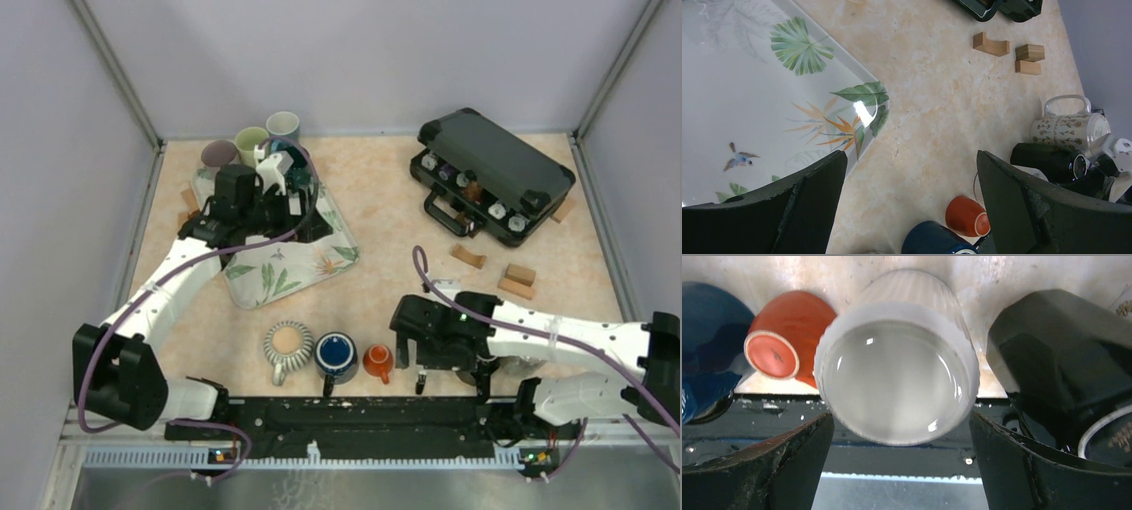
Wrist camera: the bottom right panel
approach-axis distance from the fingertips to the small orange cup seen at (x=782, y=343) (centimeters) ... 3.6
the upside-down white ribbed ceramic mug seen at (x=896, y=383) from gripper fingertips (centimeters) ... 4.5
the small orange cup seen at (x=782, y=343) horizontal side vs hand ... left
